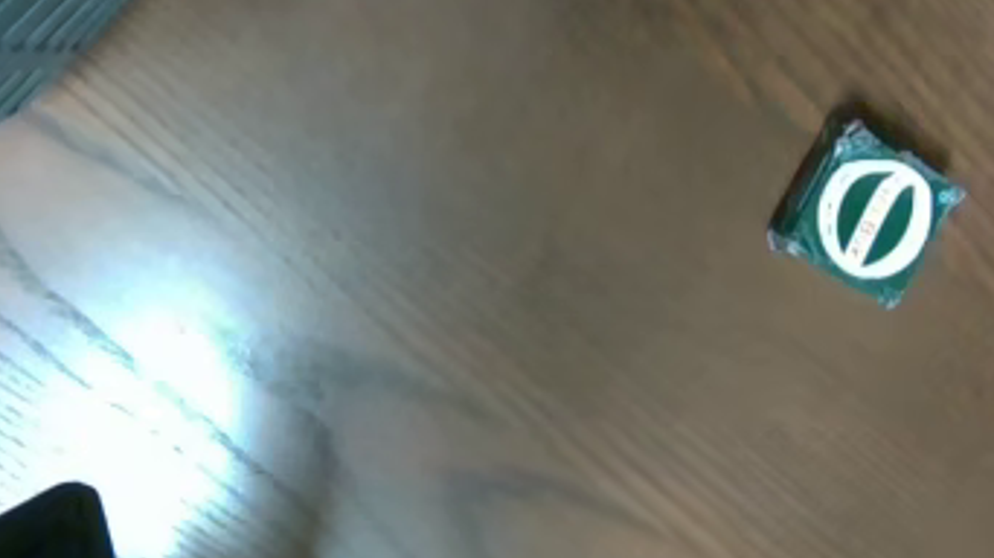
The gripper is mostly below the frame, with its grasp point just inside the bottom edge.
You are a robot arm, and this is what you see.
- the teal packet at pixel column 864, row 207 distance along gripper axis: 30.0 centimetres
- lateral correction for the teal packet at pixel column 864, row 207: Right
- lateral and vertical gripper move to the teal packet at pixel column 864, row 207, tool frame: 13.4 centimetres right and 10.9 centimetres down
